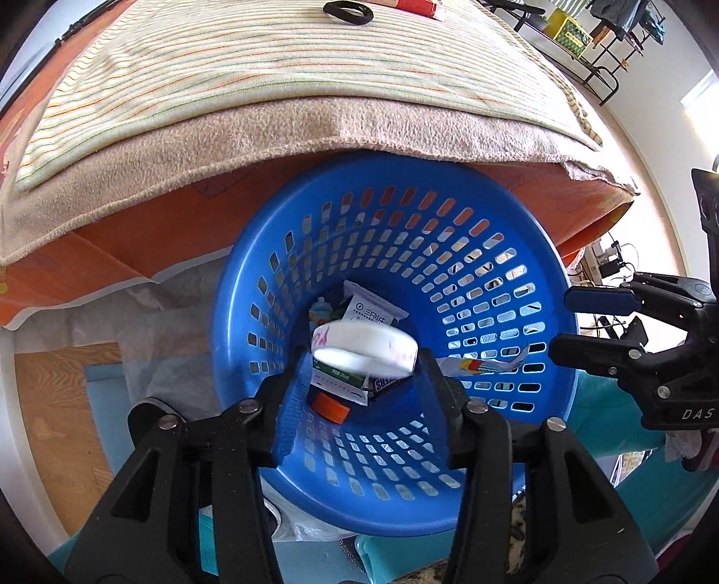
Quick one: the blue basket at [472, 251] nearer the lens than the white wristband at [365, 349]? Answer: nope
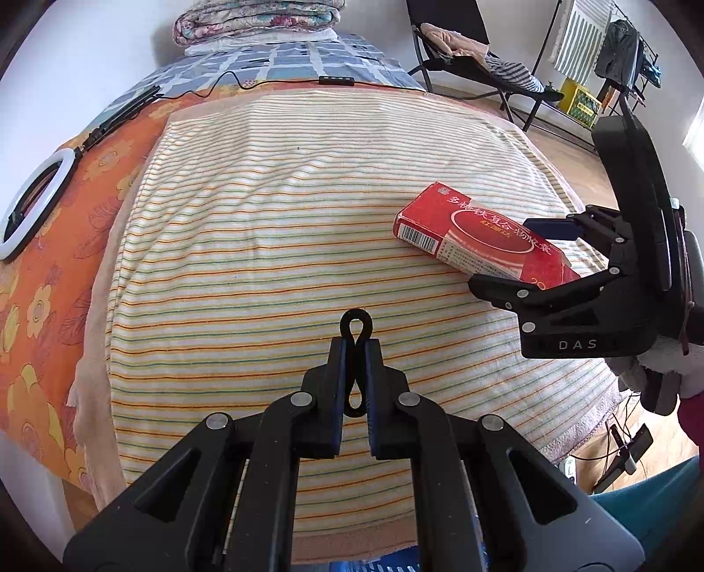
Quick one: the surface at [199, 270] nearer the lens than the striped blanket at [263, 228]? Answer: yep
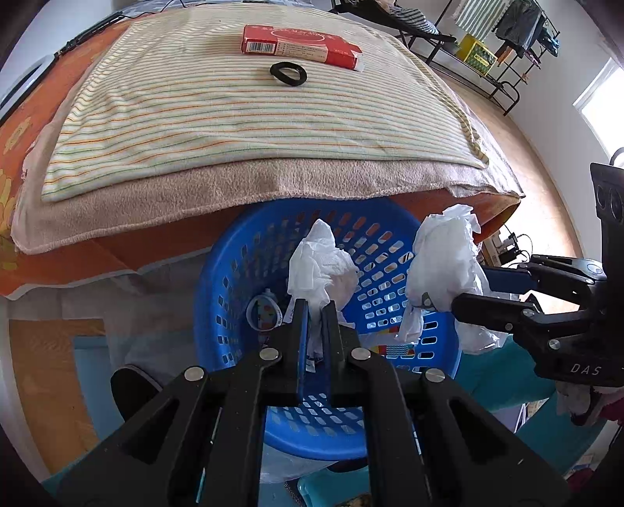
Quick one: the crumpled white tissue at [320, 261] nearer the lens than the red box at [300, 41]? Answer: yep
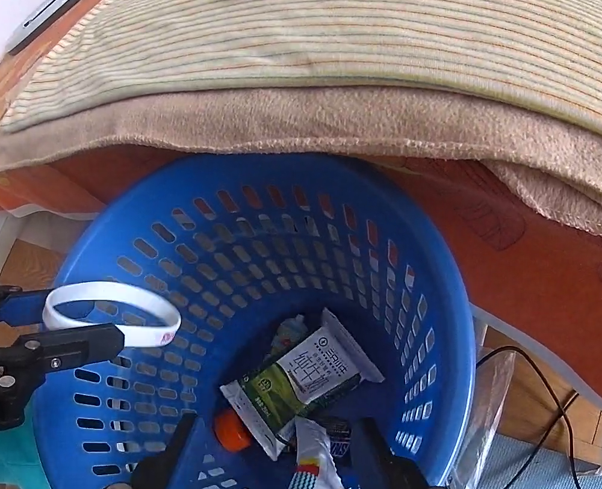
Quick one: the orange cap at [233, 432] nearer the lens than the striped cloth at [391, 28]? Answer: nope
